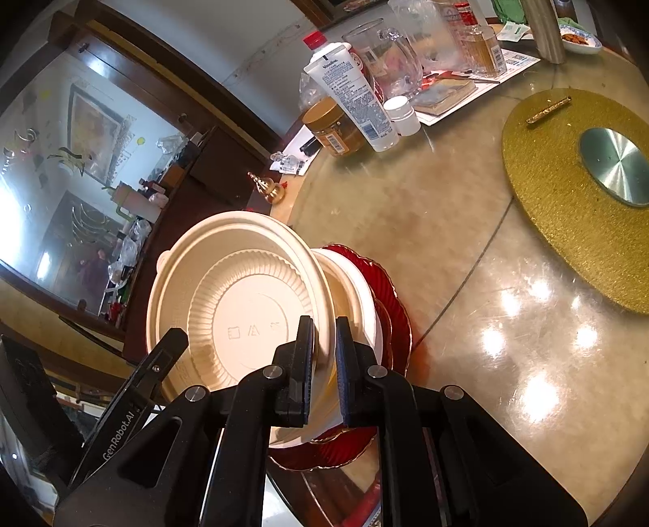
If you measured straight from the red plate at x=390, y=300 to the point at x=400, y=402 with a ruler, what would you get?
A. 11.0cm B. 39.7cm C. 16.9cm D. 25.9cm
A. 11.0cm
How much more remote from the camera is the point at x=424, y=245 than the point at x=370, y=341?
A. 23.8cm B. 12.5cm
B. 12.5cm
Need depth of the point at x=409, y=198 from the camera.
A. 53.9cm B. 99.2cm C. 29.2cm D. 15.9cm
C. 29.2cm
What distance separates the red plate at x=390, y=300 from the camera?
A. 17.1cm B. 25.6cm
A. 17.1cm
Do you think the point at x=368, y=146 or the point at x=269, y=330 is closer to the camera?
A. the point at x=269, y=330 B. the point at x=368, y=146
A. the point at x=269, y=330
Depth ordering question: the point at x=400, y=402 in front of the point at x=497, y=387 relative to the camera?
A. No B. Yes
B. Yes
How much distance lies between the point at x=269, y=330 and the point at x=497, y=387, point to point?
A. 19.5cm B. 11.5cm
A. 19.5cm
